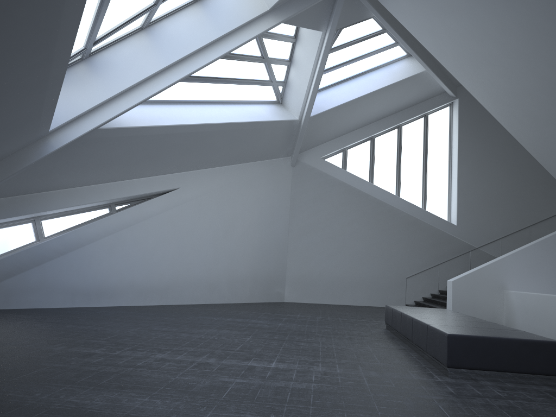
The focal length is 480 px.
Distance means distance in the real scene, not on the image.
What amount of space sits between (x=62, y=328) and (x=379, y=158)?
1614 cm

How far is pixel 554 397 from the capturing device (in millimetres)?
5552

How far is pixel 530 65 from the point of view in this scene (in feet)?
34.5

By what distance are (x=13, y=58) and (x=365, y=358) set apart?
618 centimetres

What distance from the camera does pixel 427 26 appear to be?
13.0 meters

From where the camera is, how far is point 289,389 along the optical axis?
518 centimetres

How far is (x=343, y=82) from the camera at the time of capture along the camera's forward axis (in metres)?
19.6

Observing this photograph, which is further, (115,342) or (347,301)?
(347,301)

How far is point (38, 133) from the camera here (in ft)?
33.1

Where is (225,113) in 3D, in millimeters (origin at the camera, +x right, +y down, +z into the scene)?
(-1729, -3112, 15727)

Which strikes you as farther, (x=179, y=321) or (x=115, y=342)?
(x=179, y=321)

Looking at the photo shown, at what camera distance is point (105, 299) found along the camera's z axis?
12.9 m

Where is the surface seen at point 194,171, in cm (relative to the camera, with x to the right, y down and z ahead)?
(-276, -121, 1594)

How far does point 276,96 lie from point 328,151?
12.3ft

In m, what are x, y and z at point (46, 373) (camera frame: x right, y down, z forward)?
(-2.50, 1.78, 5.20)

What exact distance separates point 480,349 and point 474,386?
1.86ft

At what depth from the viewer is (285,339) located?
886 centimetres

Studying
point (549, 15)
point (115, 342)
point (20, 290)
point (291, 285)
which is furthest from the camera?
point (291, 285)

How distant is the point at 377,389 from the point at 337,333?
4943 mm

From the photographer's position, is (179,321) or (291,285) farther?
(291,285)

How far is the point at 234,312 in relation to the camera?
1357cm

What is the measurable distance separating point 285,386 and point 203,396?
1027 millimetres

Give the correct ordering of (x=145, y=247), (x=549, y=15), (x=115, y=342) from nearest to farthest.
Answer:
(x=115, y=342) → (x=549, y=15) → (x=145, y=247)
